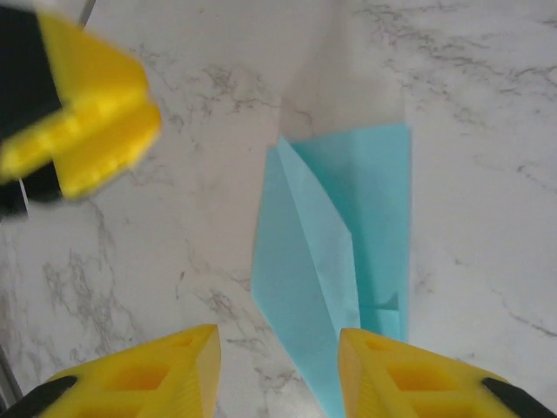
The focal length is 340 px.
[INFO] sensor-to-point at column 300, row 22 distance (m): 0.250
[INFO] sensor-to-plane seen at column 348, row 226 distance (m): 0.197
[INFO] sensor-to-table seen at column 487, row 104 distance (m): 0.170
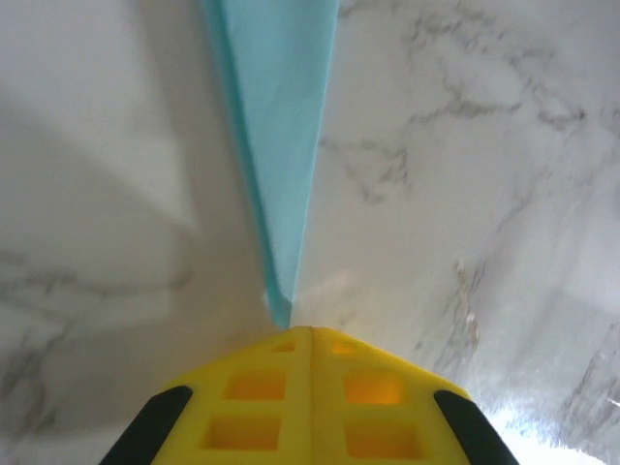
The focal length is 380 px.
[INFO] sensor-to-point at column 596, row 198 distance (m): 0.150
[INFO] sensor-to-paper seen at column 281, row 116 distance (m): 0.081
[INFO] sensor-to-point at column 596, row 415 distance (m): 0.183
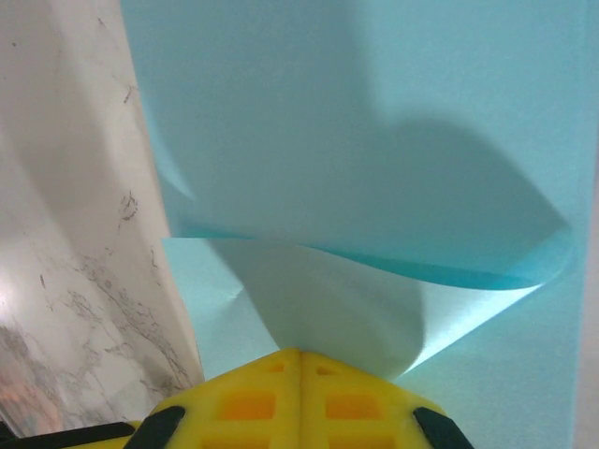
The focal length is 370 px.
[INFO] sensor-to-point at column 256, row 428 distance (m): 0.058
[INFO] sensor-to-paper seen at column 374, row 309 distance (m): 0.074
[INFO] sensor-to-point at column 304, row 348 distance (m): 0.090
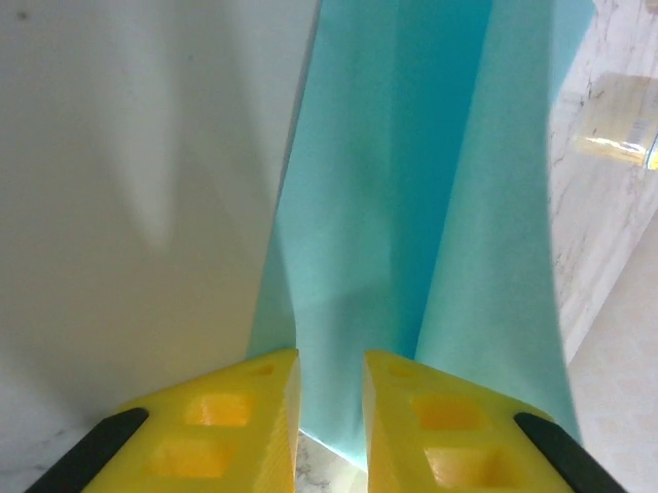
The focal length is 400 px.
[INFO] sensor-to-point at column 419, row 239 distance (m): 0.110
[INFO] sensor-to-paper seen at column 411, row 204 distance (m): 0.100
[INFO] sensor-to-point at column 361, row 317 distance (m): 0.104
